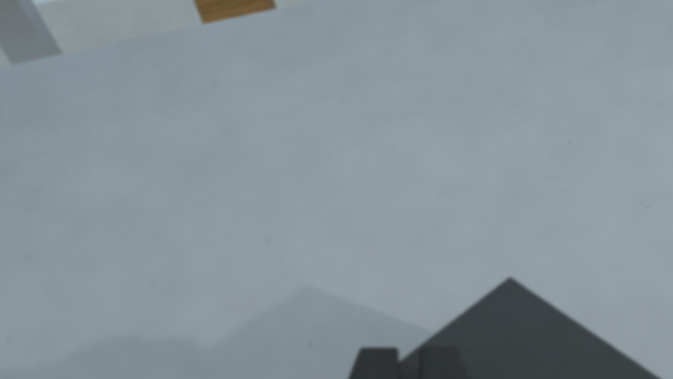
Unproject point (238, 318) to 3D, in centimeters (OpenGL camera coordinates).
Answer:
(-3.8, -5.2, -24.5)

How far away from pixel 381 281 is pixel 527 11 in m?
0.270

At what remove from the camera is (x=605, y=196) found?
0.804ft

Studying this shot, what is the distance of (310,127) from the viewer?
35.5cm

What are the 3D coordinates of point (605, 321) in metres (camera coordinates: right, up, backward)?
(0.093, -0.046, -0.196)

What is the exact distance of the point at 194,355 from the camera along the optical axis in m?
0.235

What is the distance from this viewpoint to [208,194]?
0.324m

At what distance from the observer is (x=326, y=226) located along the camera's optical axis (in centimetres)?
27.8

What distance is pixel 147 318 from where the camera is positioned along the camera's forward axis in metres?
0.259

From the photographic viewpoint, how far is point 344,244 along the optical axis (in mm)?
264

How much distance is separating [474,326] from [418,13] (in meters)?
0.351

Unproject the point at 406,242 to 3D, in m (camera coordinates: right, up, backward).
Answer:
(0.030, -0.023, -0.255)

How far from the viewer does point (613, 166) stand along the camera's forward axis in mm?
259

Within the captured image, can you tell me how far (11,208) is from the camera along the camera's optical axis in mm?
362
